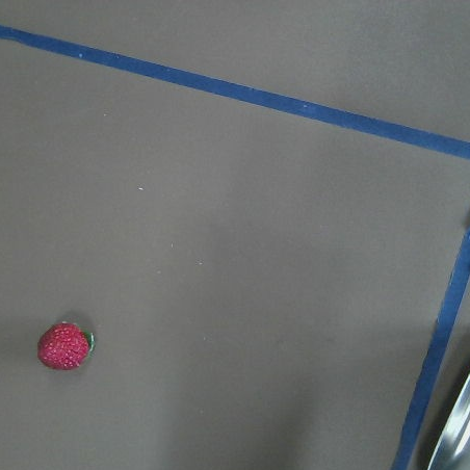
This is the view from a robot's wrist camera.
Prompt: Is the strawberry near (66, 345) too wide to be grasped by fingers that can open only to 70 mm? Answer yes or no.
Response: no

Prompt: Identify the direction, left or right, in which the strawberry near (66, 345) must move to be horizontally centred in the picture.
Response: right

